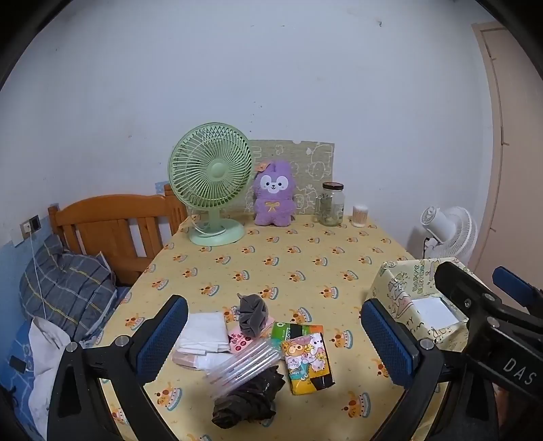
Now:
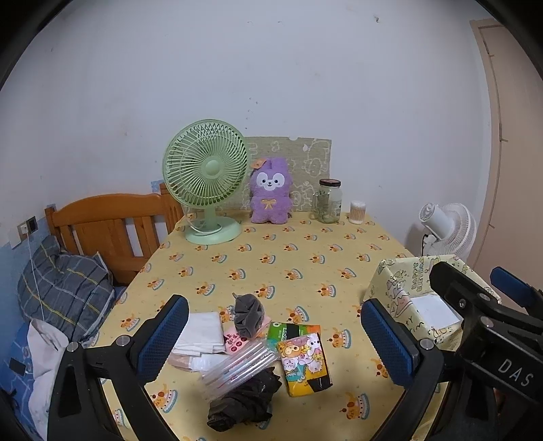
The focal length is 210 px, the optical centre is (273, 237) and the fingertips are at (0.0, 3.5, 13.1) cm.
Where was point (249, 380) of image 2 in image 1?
[253, 378]
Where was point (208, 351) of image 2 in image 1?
[213, 350]
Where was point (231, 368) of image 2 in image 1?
[236, 366]
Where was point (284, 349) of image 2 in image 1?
[288, 348]
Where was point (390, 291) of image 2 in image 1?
[391, 293]
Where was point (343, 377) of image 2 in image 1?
[345, 376]
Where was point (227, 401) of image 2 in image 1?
[232, 398]
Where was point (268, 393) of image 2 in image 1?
[272, 391]
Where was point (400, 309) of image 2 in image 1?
[401, 310]
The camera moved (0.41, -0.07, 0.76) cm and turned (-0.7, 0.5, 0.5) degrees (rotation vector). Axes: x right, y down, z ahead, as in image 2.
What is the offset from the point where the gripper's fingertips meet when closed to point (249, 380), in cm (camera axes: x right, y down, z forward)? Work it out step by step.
Match in image 1: (253, 378)
Lens distortion: too large to triangulate
Depth ≈ 19.3 cm
Right of the camera ≈ -2.7 cm
Down from the camera ≈ 16.1 cm
Offset = (right, down, depth) − fingertips = (-2.7, 16.1, 19.3) − (0.0, 3.5, 13.1) = (-2.7, 12.6, 6.2) cm
Is that point where the fingertips would close? no
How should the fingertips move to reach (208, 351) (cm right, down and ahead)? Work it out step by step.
Match in image 1: (213, 350)
Lens distortion: too large to triangulate
Depth ≈ 22.7 cm
Right of the camera ≈ -8.2 cm
Down from the camera ≈ 14.4 cm
Offset = (right, down, depth) − fingertips = (-8.2, 14.4, 22.7) − (0.0, 3.5, 13.1) = (-8.2, 10.9, 9.6) cm
Is that point where the fingertips would close? no
